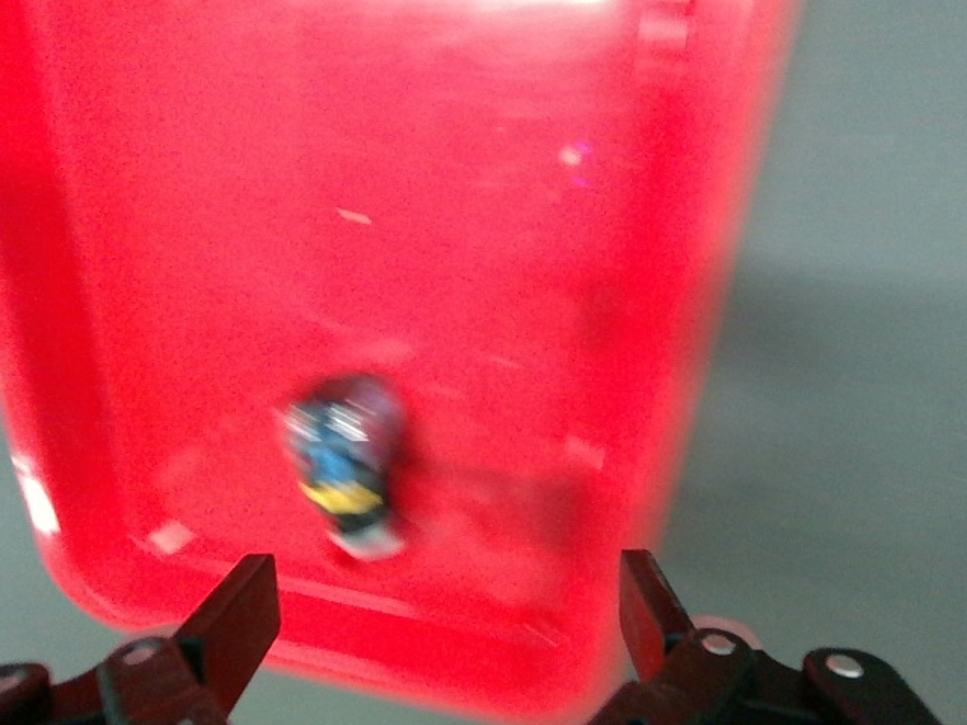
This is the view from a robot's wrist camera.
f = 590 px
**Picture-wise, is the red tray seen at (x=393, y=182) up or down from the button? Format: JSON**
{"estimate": "up"}

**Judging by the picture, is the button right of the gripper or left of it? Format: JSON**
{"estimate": "left"}

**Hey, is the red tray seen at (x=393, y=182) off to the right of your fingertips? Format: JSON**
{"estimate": false}

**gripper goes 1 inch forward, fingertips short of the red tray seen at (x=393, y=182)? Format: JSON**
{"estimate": true}

